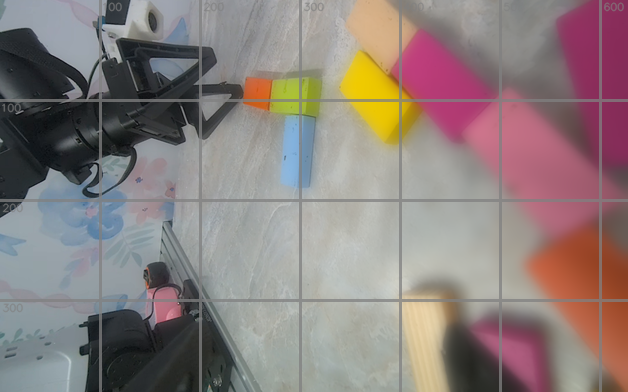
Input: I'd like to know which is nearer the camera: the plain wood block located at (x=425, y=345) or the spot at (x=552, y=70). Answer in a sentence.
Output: For the plain wood block located at (x=425, y=345) versus the spot at (x=552, y=70), closer to the camera is the spot at (x=552, y=70).
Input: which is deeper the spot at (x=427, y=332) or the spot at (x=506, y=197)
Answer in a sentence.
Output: Of the spot at (x=427, y=332) and the spot at (x=506, y=197), the one with the larger depth is the spot at (x=427, y=332).
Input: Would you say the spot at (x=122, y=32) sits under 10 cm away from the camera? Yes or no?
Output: No.
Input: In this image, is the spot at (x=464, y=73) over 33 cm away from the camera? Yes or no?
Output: No.
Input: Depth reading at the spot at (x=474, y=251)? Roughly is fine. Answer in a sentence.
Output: In camera coordinates, the spot at (x=474, y=251) has a depth of 16 cm.
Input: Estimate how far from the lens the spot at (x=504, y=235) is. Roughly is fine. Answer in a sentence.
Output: Relative to the camera, the spot at (x=504, y=235) sits at a depth of 14 cm.
